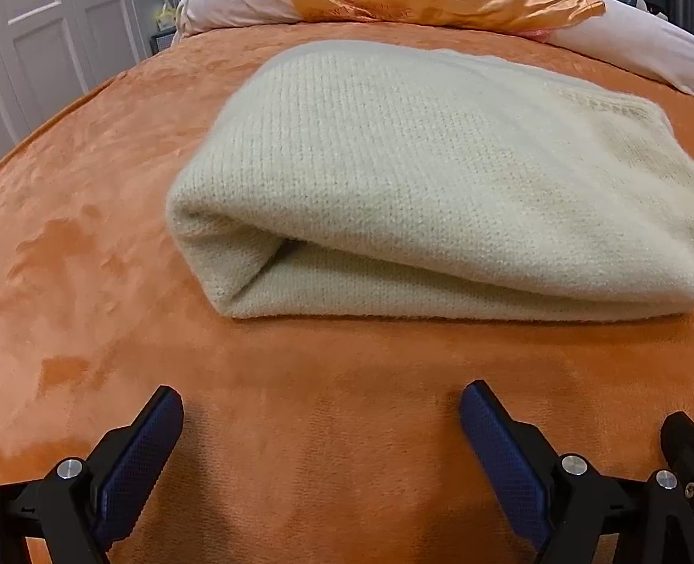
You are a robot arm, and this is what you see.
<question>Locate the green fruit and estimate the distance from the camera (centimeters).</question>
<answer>I can't spot any green fruit.</answer>
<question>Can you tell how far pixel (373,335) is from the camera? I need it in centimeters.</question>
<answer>13.8 cm</answer>
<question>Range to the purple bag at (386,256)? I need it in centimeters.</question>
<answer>The camera can't see the purple bag from here.</answer>
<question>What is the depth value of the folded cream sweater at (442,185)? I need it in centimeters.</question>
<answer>10.8 cm</answer>
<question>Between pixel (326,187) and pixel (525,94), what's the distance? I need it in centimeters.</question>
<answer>12.8 cm</answer>
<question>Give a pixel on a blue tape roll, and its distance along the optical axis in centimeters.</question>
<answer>This photo doesn't show any blue tape roll.</answer>
